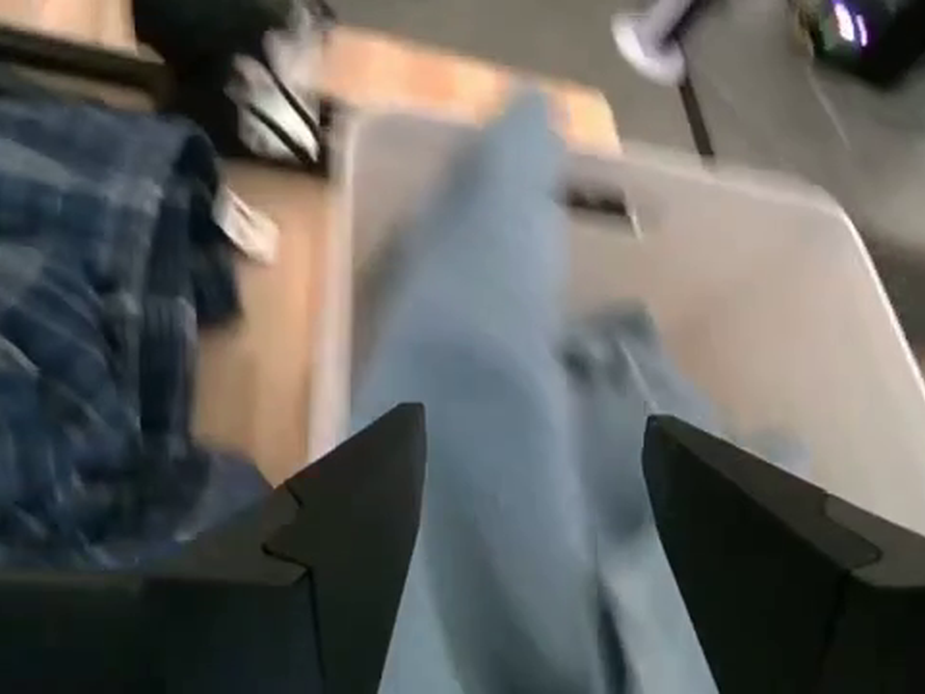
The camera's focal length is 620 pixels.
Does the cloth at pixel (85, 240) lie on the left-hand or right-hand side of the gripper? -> left
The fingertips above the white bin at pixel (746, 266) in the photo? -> no
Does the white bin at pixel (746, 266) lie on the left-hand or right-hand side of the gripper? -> right
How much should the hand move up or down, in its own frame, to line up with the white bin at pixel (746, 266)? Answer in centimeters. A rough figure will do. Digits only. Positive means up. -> -4
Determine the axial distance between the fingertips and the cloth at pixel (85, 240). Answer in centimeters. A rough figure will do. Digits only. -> 24
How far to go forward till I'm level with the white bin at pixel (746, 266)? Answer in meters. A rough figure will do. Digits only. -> 0.29
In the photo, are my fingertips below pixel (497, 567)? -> no
